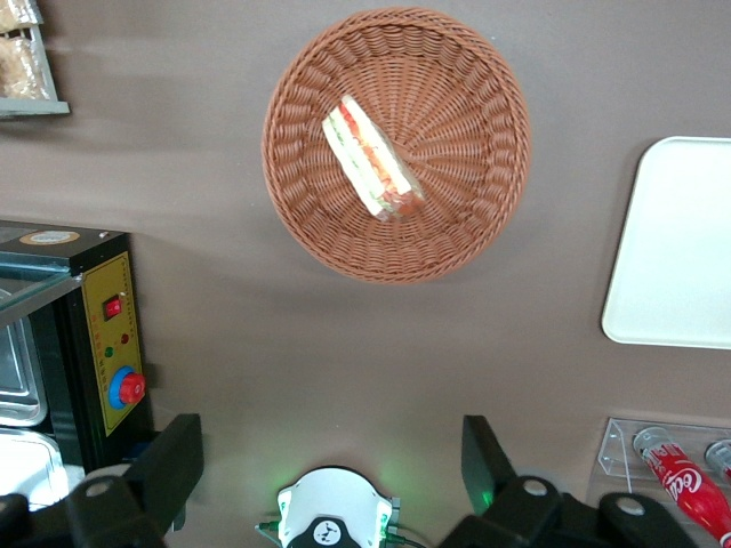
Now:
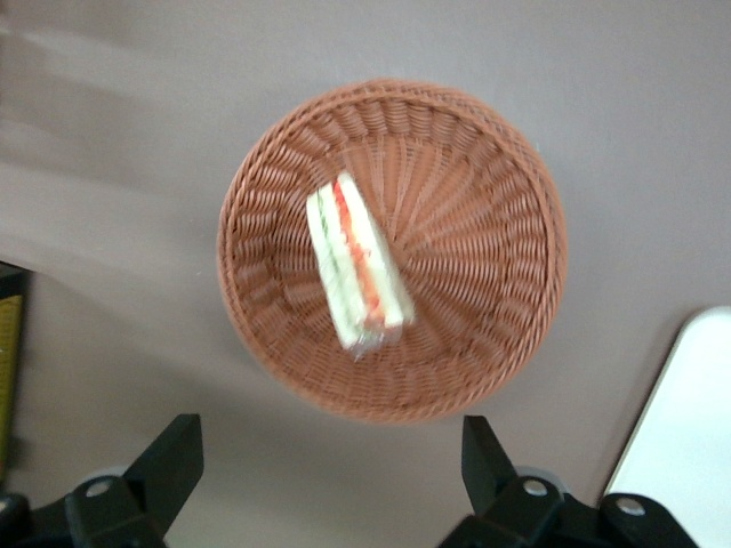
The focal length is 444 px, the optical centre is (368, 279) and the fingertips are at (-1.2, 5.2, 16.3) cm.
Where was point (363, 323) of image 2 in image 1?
[383, 196]
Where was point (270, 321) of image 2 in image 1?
[316, 224]
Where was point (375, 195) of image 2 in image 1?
[373, 108]
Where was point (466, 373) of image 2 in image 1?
[471, 231]
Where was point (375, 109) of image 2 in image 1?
[358, 37]
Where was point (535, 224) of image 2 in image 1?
[500, 99]
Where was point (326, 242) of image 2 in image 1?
[344, 149]
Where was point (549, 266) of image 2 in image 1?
[517, 130]
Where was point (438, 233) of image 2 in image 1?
[428, 126]
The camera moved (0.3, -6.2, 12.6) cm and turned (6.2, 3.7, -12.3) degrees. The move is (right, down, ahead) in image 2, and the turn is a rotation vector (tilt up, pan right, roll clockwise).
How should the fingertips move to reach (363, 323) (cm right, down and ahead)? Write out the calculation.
Match in image 1: (383, 196)
Lens distortion: small
With the camera's turn undone = (383, 196) rotated by (-6.2, -3.7, 12.3) degrees = (366, 247)
Parallax in y = 247 - 323 = -76 px
Pixels from centre = 247 - 279 = -32 px
Depth = (focal length * move down - pixels from centre * move ahead) / parallax = (444 * (-6.2) - (-32) * 12.6) / (-76) = (-2752.8 - (-403.2)) / (-76) = -2349.6 / (-76) = 30.9 cm
Right of the camera = (x - centre x) * depth / focal length = (363 - 368) * 30.9 / 444 = -0.3 cm
Down from the camera = (y - centre y) * depth / focal length = (323 - 279) * 30.9 / 444 = 3.1 cm
Offset = (right, down, depth) - fingertips = (-0.3, 3.1, 30.9) - (-1.2, 5.2, 16.3) = (0.9, -2.1, 14.6) cm
Between the fingers? no
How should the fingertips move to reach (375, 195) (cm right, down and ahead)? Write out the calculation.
Match in image 1: (373, 108)
Lens distortion: small
With the camera's turn undone = (373, 108) rotated by (-6.2, -3.7, 12.3) degrees = (375, 163)
Parallax in y = 163 - 195 = -32 px
Pixels from centre = 163 - 279 = -116 px
Depth = (focal length * move down - pixels from centre * move ahead) / parallax = (444 * (-6.2) - (-116) * 12.6) / (-32) = (-2752.8 - (-1461.6)) / (-32) = -1291.2 / (-32) = 40.4 cm
Right of the camera = (x - centre x) * depth / focal length = (375 - 368) * 40.4 / 444 = 0.6 cm
Down from the camera = (y - centre y) * depth / focal length = (195 - 279) * 40.4 / 444 = -7.6 cm
Offset = (right, down, depth) - fingertips = (0.6, -7.6, 40.4) - (-1.2, 5.2, 16.3) = (1.8, -12.8, 24.1) cm
Between the fingers? no
